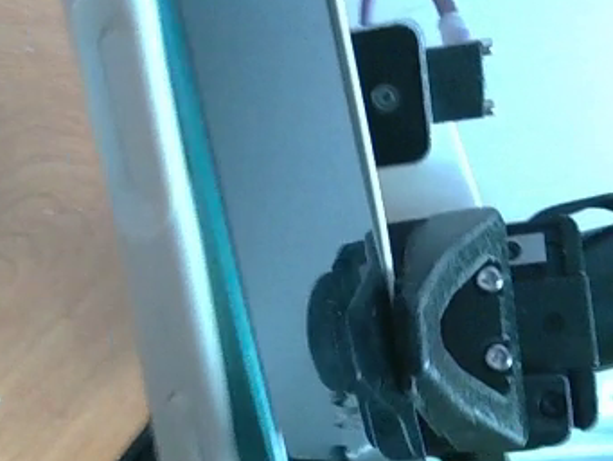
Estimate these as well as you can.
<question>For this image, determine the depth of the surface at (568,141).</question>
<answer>The depth is 70.8 cm.</answer>
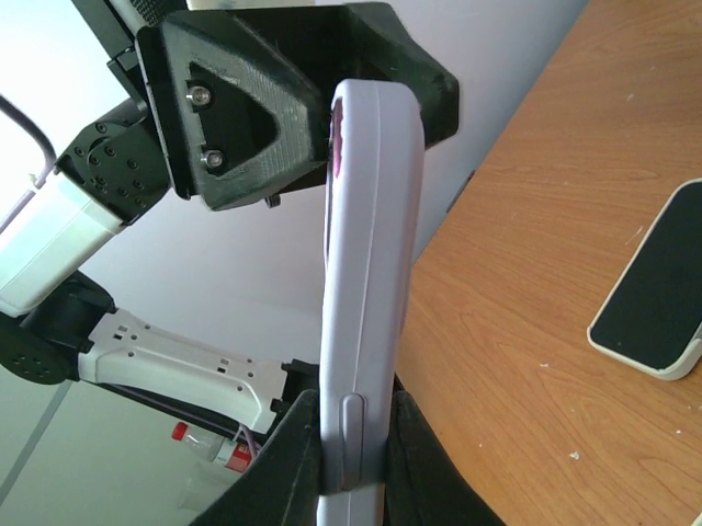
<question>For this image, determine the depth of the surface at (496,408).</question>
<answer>The depth is 39.5 cm.</answer>
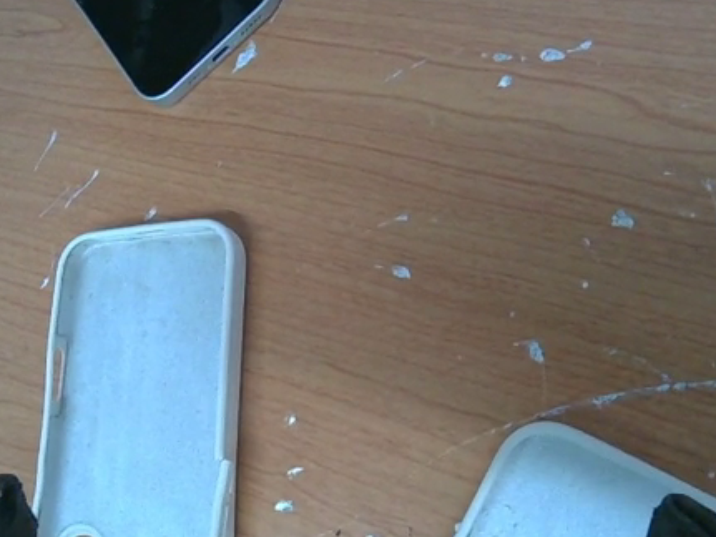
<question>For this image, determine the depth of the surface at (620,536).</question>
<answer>The depth is 17.1 cm.</answer>
